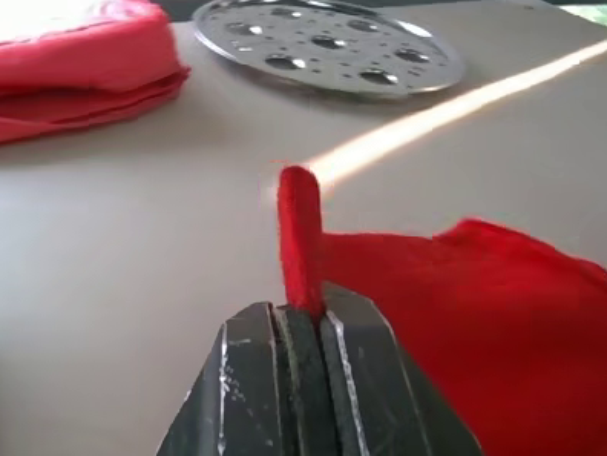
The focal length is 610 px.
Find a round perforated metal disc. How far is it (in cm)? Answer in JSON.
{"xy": [336, 46], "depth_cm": 46.0}
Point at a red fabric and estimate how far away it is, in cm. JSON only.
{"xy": [584, 381], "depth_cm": 18.0}
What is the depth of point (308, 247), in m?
0.089
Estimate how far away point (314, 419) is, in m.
0.064
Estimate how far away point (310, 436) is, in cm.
6.2
